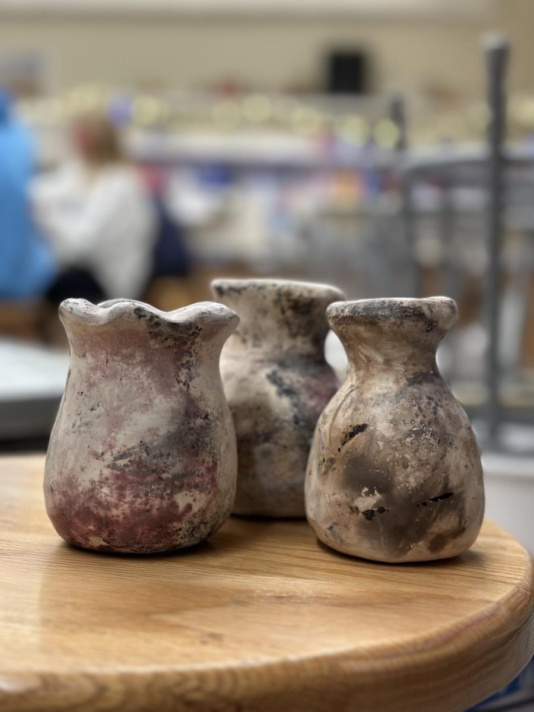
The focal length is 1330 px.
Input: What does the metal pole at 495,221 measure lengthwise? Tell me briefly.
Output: close to 2.2 feet
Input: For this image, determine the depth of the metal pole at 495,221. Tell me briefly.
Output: That's 7.3 feet.
